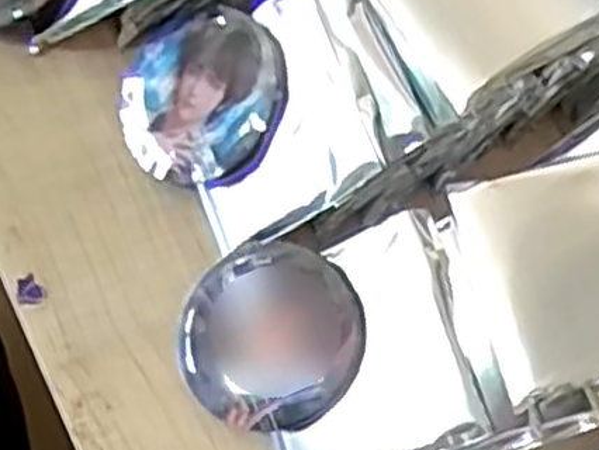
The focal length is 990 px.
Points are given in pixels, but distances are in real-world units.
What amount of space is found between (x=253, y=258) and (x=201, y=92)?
0.073m

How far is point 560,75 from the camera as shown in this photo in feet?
1.293

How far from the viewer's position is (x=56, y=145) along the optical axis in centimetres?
42.5

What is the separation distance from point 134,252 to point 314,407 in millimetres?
106

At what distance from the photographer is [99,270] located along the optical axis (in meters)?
0.410

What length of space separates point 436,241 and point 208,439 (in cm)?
11.7

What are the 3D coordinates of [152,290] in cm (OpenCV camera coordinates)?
(-6.1, 2.7, 40.6)

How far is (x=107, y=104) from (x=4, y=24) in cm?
5.9

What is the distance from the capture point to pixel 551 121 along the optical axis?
1.450ft

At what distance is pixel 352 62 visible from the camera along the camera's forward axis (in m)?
0.394

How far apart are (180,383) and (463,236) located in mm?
124

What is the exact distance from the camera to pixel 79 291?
0.404 meters

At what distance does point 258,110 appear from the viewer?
0.401m

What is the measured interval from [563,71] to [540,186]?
0.163 ft

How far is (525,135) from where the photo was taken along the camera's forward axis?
442 mm

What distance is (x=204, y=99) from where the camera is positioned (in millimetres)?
414

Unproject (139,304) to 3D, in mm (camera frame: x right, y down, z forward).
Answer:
(-66, 33, 403)

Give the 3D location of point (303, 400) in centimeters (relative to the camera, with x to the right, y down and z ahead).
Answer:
(0.1, 6.5, 36.5)
